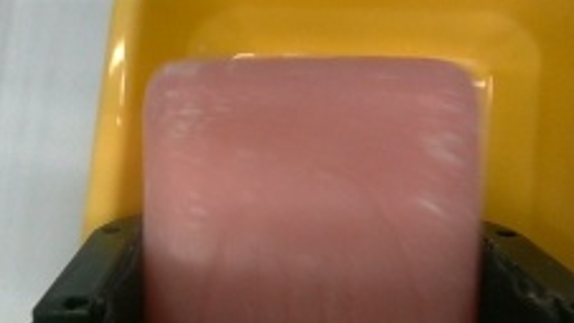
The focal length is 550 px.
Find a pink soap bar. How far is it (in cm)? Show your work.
Position in the image: (311, 153)
Edges: (146, 297), (476, 297)
Apparent span = 476 - 146 = 330 px
Real span: about 4.5 cm
Depth = focal length * real span / apparent span = 550 * 4.5 / 330 = 7.5 cm
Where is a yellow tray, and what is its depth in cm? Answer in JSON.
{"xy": [514, 1], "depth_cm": 10.3}
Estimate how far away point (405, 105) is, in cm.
6.8
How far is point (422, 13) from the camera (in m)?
0.112
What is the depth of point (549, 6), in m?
0.099
